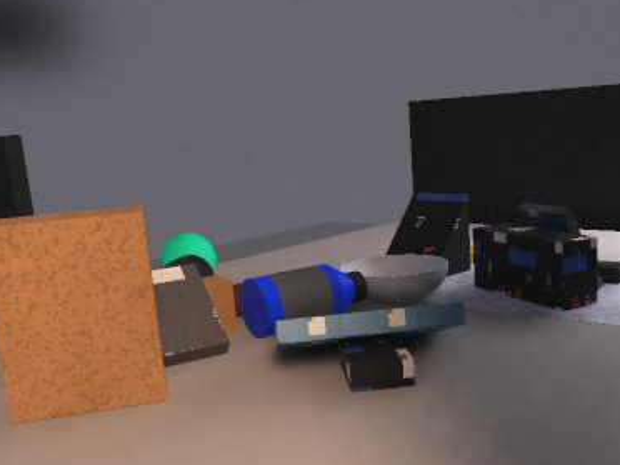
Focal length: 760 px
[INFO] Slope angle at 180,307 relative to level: 40°
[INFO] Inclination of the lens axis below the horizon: 8°
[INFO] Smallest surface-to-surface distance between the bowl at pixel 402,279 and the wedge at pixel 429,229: 3.2 centimeters
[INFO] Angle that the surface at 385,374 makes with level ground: 90°
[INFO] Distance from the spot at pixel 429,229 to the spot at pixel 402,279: 18.1 centimeters
